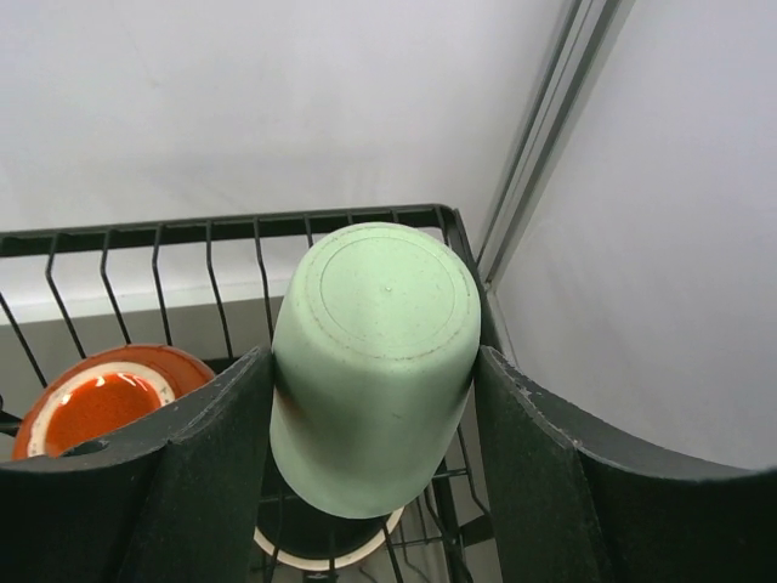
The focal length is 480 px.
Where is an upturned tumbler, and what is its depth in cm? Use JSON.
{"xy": [378, 318], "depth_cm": 12.3}
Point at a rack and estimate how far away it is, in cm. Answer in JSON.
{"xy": [159, 226], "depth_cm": 21.8}
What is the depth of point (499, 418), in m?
0.118
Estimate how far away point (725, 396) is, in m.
0.249
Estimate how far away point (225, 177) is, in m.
0.389
